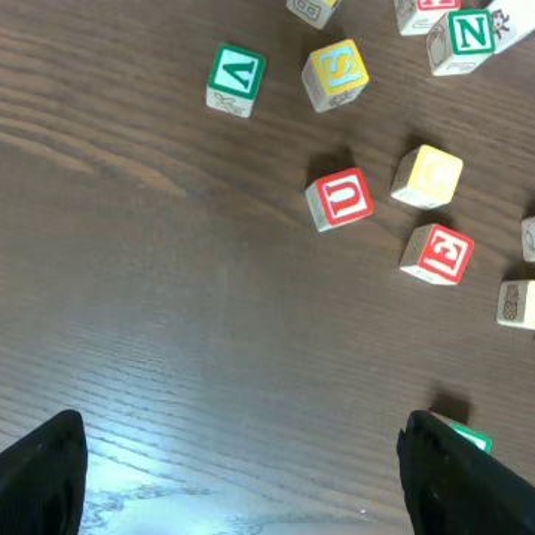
- After turning the image 90 degrees counterclockwise, is the yellow-faced cube at 430,170 below or above the yellow block at 336,60?
- Above
- To approach the yellow block at 336,60 from the side facing the yellow-faced cube at 430,170, do I come in from the left or right, in the camera view?
- Right
